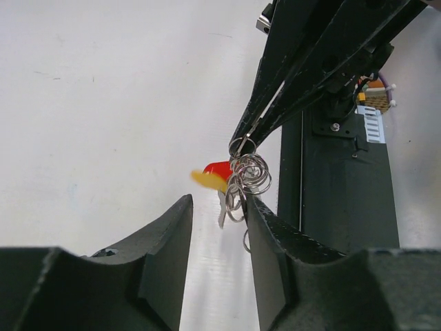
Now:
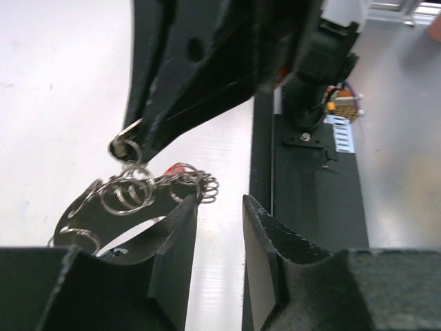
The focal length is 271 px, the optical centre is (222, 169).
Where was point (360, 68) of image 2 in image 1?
[393, 58]
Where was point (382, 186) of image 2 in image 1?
[413, 177]
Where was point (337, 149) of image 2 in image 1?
[368, 140]
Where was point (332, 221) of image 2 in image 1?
[361, 209]
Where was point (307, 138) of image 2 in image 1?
[337, 129]
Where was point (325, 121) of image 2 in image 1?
[356, 111]
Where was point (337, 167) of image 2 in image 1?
[368, 157]
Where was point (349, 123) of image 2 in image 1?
[380, 114]
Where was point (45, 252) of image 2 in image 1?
on the gripper
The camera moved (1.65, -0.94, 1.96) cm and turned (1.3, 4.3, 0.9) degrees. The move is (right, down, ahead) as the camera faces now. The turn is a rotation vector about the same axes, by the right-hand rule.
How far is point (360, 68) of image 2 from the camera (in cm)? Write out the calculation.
Same point in image 1: (393, 58)
Lens distortion: small
With the camera's turn undone = (393, 58) rotated by (-1.3, -4.3, -0.9) degrees = (363, 67)
Disparity in x = 363 − 360 = 3 px, too small to triangulate
Depth by eye ≈ 51.6 cm
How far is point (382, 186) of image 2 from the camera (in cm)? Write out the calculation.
Same point in image 1: (413, 177)
Lens distortion: small
With the camera's turn undone = (413, 177) rotated by (-1.3, -4.3, -0.9) degrees = (384, 180)
Disparity in y = 180 − 186 = -6 px, too small to triangulate
Depth by eye ≈ 40.3 cm
